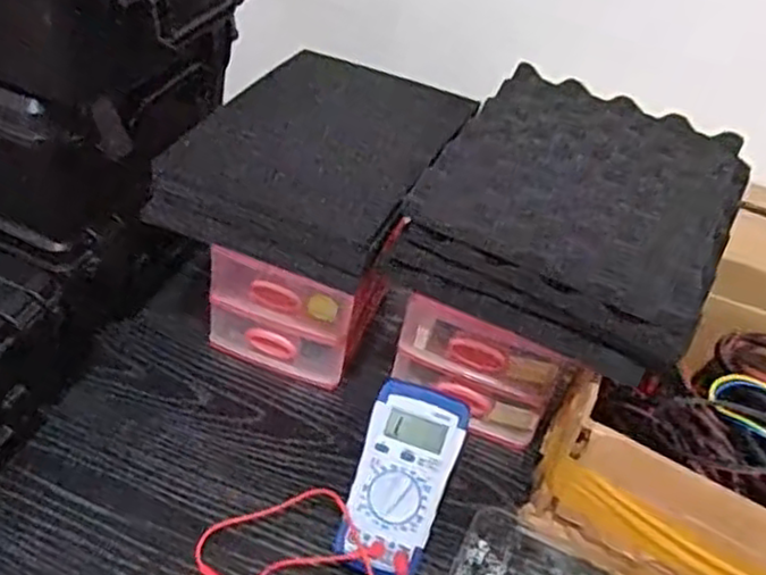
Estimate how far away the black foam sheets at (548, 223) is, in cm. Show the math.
Edge pixels: (419, 179), (713, 283)
Physical size ≈ 23.7 cm
Size in the image = √((713 − 419)² + (283 − 179)²) = 312 px
Focal length ≈ 770 px
Depth = focal length × physical size ÷ size in the image = 770 × 23.7 ÷ 312 = 58.5 cm
